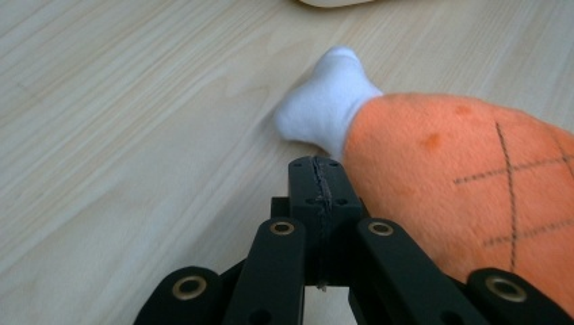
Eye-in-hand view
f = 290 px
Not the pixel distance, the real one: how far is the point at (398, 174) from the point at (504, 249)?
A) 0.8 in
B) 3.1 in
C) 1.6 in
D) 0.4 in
C
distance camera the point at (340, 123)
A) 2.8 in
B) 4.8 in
B
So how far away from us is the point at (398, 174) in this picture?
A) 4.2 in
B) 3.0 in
A
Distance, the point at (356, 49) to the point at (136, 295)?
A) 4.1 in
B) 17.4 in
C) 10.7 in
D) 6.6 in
D
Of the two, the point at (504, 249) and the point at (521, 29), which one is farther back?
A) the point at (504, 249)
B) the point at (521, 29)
B
